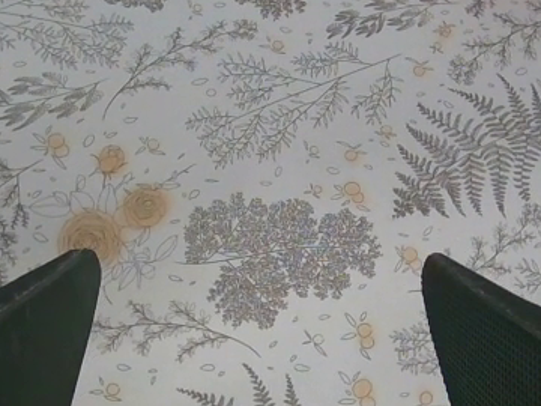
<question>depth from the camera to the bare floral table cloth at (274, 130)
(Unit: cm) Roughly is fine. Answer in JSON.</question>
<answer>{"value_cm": 41}</answer>
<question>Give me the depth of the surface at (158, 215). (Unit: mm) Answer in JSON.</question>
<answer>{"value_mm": 385}</answer>
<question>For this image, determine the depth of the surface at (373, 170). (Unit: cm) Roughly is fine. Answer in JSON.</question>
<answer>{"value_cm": 41}</answer>
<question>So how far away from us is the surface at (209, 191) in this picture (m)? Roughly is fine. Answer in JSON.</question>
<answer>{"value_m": 0.39}</answer>
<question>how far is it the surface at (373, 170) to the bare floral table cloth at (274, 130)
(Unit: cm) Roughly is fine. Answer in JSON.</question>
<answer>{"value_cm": 7}</answer>
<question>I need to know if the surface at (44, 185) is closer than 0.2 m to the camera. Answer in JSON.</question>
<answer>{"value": false}</answer>
